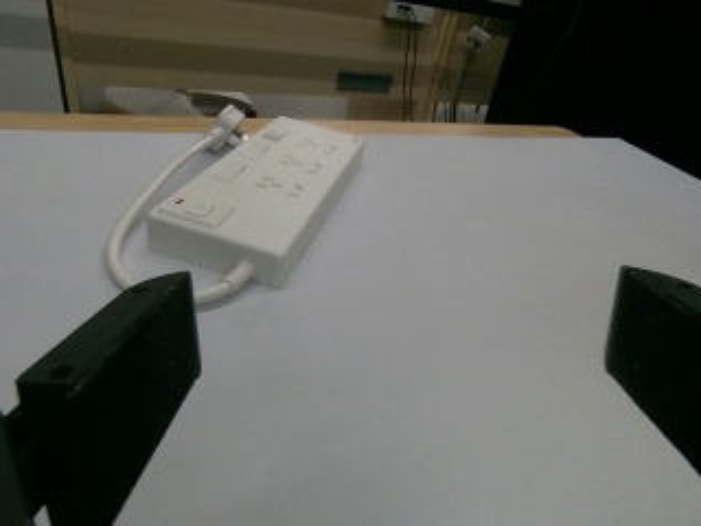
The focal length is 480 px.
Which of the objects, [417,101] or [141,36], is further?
[417,101]

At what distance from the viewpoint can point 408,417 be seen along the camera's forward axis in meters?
0.222

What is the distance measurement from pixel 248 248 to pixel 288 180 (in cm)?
9.0

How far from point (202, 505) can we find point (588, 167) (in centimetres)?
58.0

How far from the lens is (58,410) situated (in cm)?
6.0

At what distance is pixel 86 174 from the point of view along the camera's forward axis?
0.345m

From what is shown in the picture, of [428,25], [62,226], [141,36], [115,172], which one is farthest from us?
[428,25]

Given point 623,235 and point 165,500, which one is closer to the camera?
point 165,500

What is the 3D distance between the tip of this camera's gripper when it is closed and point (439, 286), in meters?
0.208

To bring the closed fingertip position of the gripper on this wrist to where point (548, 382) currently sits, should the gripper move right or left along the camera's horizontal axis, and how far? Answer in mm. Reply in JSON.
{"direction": "right", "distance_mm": 98}

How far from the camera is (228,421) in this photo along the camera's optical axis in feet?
0.664

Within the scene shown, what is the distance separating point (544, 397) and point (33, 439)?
241 mm

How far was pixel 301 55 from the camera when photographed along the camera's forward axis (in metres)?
1.547

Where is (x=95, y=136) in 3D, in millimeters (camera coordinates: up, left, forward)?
(106, 215, 397)

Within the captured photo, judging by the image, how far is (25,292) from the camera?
9.45 inches

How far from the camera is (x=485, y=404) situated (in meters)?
0.237

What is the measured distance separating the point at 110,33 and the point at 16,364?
4.508 ft

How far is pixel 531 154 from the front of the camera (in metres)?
0.584

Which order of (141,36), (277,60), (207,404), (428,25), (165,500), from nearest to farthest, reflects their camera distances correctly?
(165,500) < (207,404) < (141,36) < (277,60) < (428,25)

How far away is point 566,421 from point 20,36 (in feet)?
4.843

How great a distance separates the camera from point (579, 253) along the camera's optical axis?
393mm

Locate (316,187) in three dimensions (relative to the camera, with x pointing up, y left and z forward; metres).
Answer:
(0.055, 0.024, 0.344)

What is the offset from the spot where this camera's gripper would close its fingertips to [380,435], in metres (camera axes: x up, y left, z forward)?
(-0.070, -0.002, 0.099)

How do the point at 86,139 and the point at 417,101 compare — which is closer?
the point at 86,139

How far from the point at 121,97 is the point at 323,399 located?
6.455 feet

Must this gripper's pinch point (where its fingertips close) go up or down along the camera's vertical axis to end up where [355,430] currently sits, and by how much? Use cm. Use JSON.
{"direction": "down", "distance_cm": 6.8}

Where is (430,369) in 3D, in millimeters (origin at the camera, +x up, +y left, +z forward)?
(-56, -42, 250)
